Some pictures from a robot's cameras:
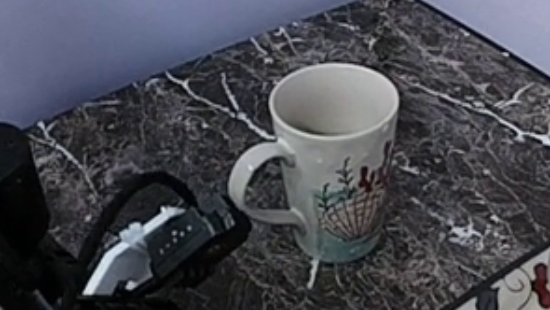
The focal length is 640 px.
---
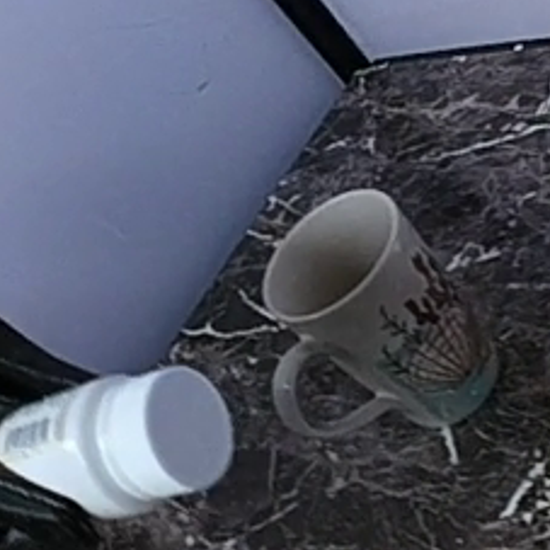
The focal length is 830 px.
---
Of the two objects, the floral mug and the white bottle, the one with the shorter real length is the white bottle.
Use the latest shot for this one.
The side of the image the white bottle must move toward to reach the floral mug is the right.
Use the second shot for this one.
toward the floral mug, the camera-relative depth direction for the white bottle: farther
